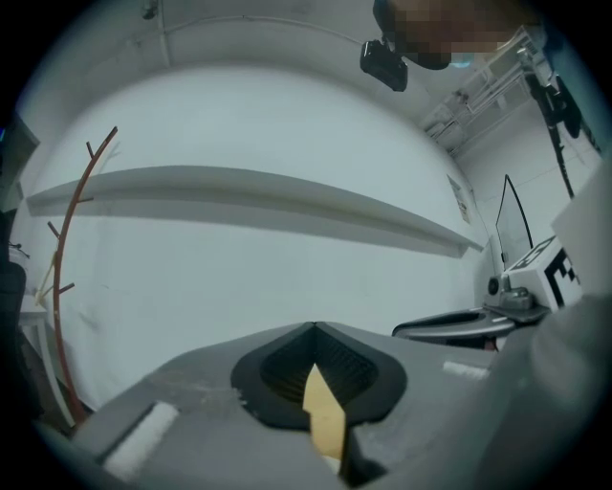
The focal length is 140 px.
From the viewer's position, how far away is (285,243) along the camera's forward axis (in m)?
0.578

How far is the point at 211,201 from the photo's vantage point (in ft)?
1.734

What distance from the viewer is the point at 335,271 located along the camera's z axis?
24.00 inches

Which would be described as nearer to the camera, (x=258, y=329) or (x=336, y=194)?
(x=258, y=329)

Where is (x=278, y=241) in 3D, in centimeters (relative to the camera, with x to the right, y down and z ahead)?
(-11.6, -1.9, 57.1)

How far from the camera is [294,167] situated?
1.638ft

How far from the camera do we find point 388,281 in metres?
0.681

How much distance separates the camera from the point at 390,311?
0.642m

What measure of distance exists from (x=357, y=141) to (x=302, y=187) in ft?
1.570

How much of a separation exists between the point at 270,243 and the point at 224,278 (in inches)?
8.54

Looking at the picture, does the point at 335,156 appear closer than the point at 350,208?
Yes

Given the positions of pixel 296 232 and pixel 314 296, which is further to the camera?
pixel 296 232

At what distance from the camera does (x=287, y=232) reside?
1.942 ft

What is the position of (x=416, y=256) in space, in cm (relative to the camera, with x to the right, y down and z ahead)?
(69.8, 6.2, 79.9)

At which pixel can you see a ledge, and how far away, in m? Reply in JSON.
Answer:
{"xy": [248, 197], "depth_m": 0.578}

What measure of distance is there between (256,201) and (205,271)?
349 millimetres

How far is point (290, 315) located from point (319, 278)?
7.41 inches

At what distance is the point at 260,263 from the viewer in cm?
53.0
